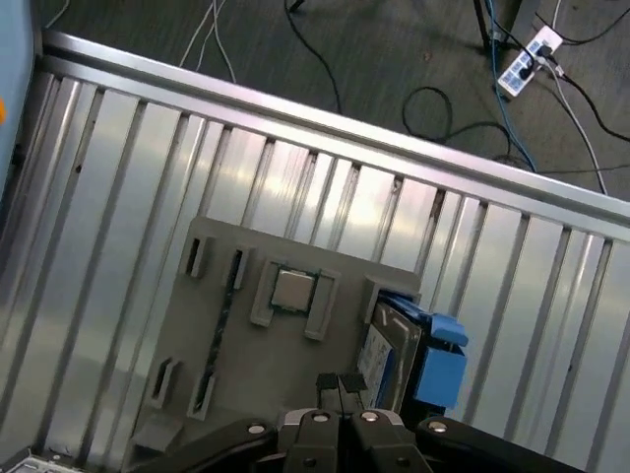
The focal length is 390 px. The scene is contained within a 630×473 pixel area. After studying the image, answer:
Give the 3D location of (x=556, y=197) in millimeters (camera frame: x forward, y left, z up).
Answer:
(352, -222, 39)

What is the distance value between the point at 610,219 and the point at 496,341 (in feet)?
0.510

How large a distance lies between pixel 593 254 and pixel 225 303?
330 millimetres

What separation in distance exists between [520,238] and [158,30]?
126.3 cm

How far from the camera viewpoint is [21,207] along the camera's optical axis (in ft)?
1.132

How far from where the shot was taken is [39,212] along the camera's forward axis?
34.7 centimetres

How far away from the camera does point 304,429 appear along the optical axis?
106mm

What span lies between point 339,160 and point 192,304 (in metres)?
0.181

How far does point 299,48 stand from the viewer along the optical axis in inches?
47.34

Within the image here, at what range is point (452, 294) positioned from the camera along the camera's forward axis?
1.148 feet

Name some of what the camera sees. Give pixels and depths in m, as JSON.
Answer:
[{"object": "small square chip", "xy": [292, 289], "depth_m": 0.329}]

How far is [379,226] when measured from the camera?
0.353 metres

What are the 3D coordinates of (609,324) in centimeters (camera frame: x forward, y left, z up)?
(35.1, -27.0, -7.6)

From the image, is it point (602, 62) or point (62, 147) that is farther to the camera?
point (602, 62)

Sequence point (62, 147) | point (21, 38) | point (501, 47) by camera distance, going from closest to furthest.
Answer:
point (21, 38)
point (62, 147)
point (501, 47)

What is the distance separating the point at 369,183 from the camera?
0.350 m

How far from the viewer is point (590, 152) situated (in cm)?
121.1

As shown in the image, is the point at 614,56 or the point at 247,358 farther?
the point at 614,56
